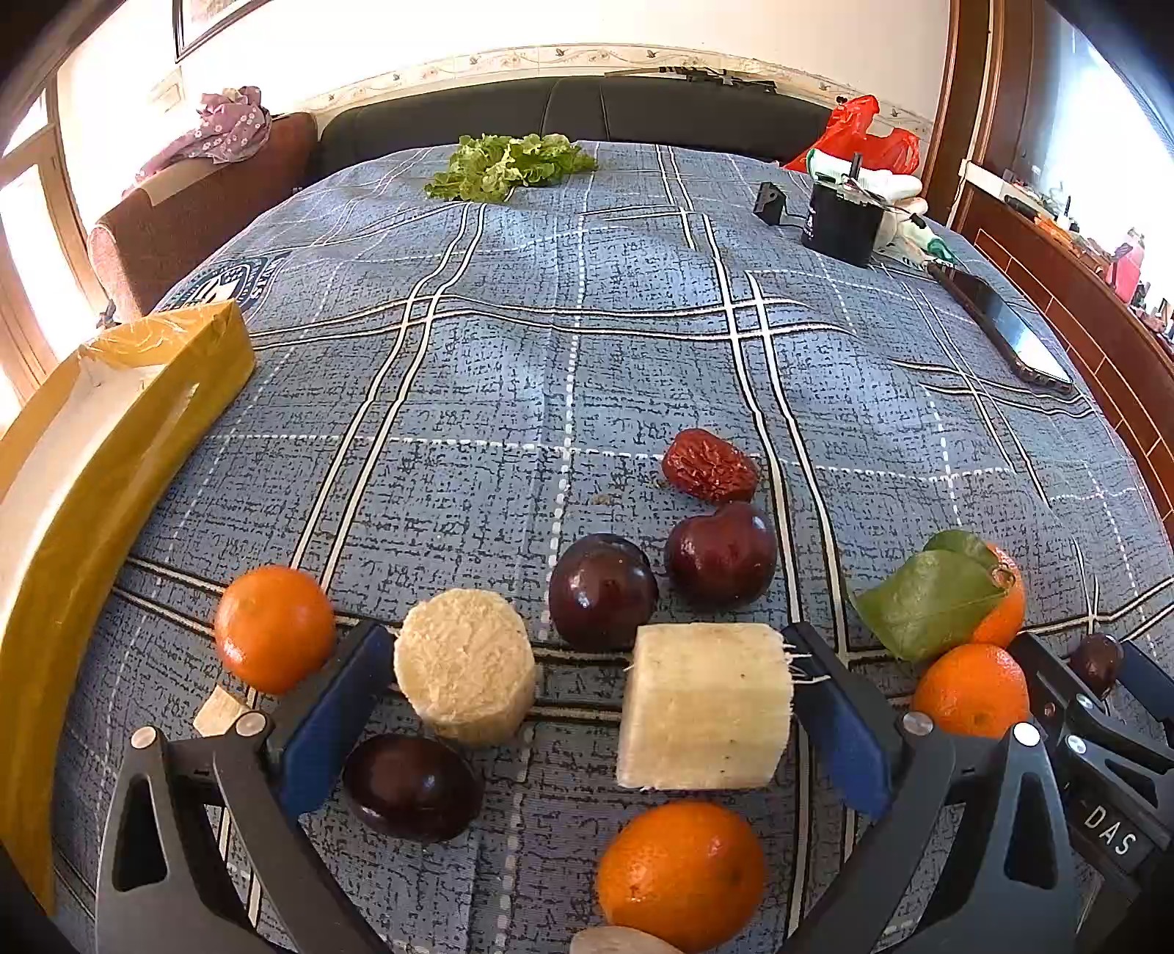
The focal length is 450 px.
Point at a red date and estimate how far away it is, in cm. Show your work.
Position in the image: (709, 465)
Edges: (667, 448), (754, 491)
Size in pixels = √((754 − 667)² + (491 − 448)²) = 97 px
Real size ≈ 2.9 cm
Depth = focal length × real size ÷ size in pixels = 450 × 2.9 ÷ 97 = 13.5 cm
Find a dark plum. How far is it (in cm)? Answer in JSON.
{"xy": [409, 786], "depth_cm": 7.0}
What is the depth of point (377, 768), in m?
0.071
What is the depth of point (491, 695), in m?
0.075
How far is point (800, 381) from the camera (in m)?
0.169
